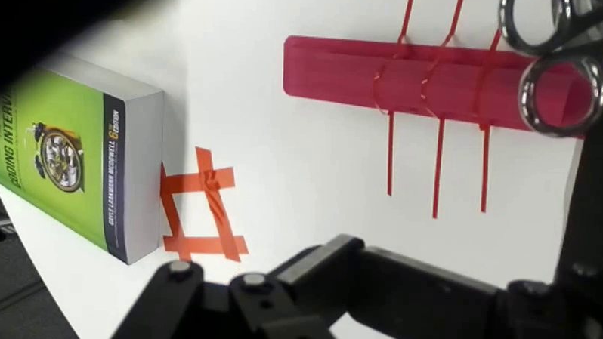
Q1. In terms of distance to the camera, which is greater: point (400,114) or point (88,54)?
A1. point (88,54)

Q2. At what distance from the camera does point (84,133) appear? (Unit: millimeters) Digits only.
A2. 469

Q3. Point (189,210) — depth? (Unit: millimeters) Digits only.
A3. 494

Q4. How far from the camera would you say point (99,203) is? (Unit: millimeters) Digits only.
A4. 487

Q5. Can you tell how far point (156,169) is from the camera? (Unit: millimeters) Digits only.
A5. 493

